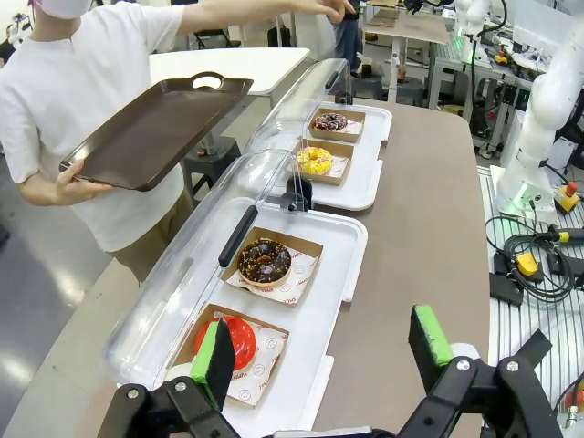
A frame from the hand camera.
Operator: The surface at (x=156, y=288) — depth? (Unit: cm) Just the number.
Robot: 38.2
Operator: How far is it from the surface at (x=494, y=35) over to the surface at (x=359, y=194)? (Unit: cm) Just the number.
Robot: 281.3
Operator: The surface at (x=463, y=28) and the surface at (x=173, y=201): distance? (Unit: cm) Just the number.
Robot: 247.8
Operator: Please determine how far apart the surface at (x=235, y=137) and the surface at (x=44, y=86) are. (Unit: cm) Just the number.
Robot: 219.4
Operator: Please tell me the depth of the surface at (x=463, y=28) as seen from the camera. (Unit: cm) Just the number.
Robot: 200.9
Operator: Where along the depth axis is the surface at (x=494, y=35), counting from the camera? (Unit: cm) Just the number.
Robot: 223.5
